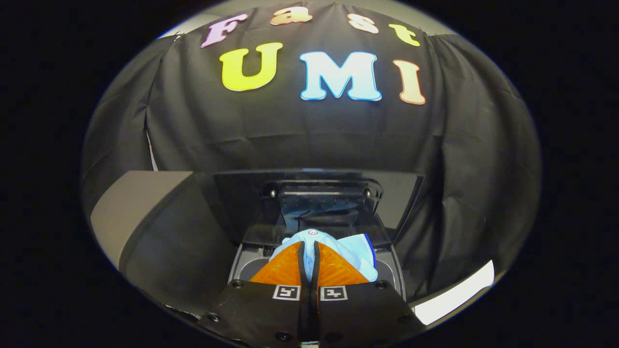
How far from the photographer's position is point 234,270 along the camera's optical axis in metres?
0.263

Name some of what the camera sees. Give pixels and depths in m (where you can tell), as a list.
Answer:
- dark washing machine [396, 270]: 0.251 m
- light-blue garment [355, 253]
- grey panel [135, 208]
- small white button [313, 232]

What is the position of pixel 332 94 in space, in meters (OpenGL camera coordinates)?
(0.080, 0.405, -0.590)

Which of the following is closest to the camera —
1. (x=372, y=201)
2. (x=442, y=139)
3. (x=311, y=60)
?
(x=372, y=201)

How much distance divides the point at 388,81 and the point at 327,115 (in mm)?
361

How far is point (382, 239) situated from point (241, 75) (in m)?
0.918

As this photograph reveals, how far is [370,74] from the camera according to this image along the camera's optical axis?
518 millimetres

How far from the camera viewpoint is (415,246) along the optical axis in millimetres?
712

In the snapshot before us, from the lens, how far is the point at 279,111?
64.1 cm

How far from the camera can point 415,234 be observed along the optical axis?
75.6cm

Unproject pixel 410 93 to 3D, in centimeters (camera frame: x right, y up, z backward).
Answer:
(46.7, 45.5, -53.3)

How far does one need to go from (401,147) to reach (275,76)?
0.727 meters

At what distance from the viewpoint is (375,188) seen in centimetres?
23.7

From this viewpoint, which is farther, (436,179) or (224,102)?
(436,179)

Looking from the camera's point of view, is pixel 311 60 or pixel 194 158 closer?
pixel 311 60

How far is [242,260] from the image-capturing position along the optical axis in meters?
0.296

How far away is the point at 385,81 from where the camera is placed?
20.66 inches

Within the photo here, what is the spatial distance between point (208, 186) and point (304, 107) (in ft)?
2.376
